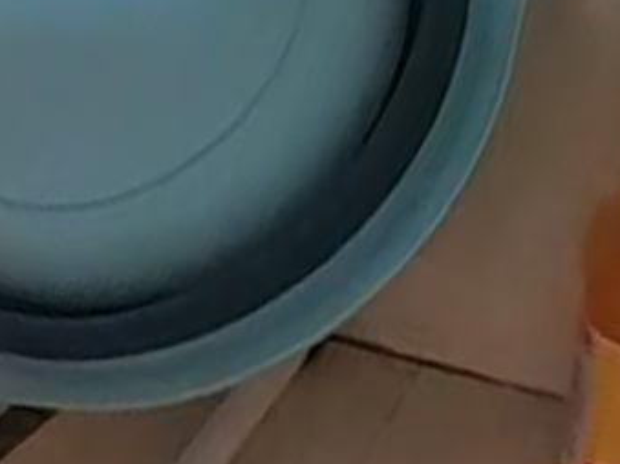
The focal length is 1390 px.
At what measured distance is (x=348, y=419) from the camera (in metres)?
0.870

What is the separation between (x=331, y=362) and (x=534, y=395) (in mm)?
137

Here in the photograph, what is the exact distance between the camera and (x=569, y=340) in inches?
33.16

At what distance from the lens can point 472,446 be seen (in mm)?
861

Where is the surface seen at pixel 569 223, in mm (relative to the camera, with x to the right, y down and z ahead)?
(139, -4, 777)

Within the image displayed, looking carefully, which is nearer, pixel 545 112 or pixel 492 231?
pixel 545 112

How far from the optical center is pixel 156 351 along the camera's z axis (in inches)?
25.01

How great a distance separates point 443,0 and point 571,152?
138mm

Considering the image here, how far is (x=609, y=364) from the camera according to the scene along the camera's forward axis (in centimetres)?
67.9

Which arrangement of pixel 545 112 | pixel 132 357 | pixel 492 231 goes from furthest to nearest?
pixel 492 231 → pixel 545 112 → pixel 132 357

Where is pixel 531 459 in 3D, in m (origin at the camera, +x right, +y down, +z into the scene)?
(0.132, 0.137, 0.851)

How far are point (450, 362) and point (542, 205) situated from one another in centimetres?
16.3

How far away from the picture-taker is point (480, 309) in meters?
0.867

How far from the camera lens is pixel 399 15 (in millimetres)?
605

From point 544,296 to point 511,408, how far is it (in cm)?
8.5

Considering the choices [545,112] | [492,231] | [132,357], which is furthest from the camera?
[492,231]

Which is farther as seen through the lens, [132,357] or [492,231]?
[492,231]

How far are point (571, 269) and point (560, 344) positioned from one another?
6.4cm

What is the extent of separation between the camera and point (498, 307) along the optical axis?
2.813ft

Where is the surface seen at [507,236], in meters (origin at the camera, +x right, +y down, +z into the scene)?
(0.111, 0.003, 0.813)

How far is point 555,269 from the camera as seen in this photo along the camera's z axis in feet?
2.661
